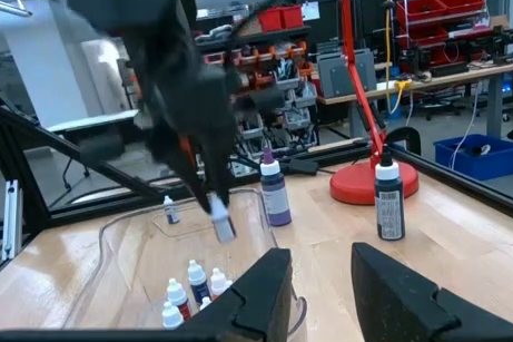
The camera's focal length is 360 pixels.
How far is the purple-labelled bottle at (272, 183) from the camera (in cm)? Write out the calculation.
Physical size ≈ 11.9 cm
Edges: (266, 147), (280, 225)
Apparent size = √((280 - 266)² + (225 - 147)²) = 79 px
Depth = focal length × physical size / apparent size = 360 × 11.9 / 79 = 54.2 cm
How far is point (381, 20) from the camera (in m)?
3.38
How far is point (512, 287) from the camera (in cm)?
33.9
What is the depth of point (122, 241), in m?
0.60
